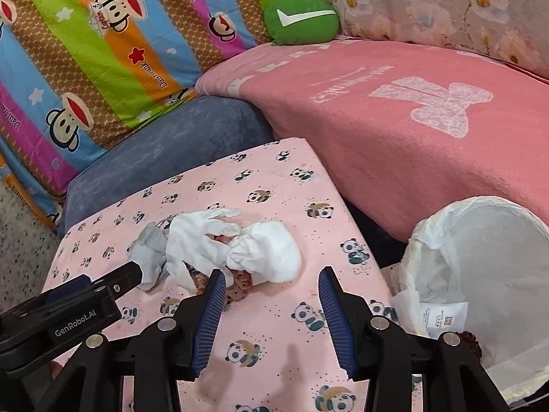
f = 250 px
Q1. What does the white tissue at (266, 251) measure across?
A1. roughly 7.6 cm

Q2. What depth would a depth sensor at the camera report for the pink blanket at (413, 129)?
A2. roughly 33.0 cm

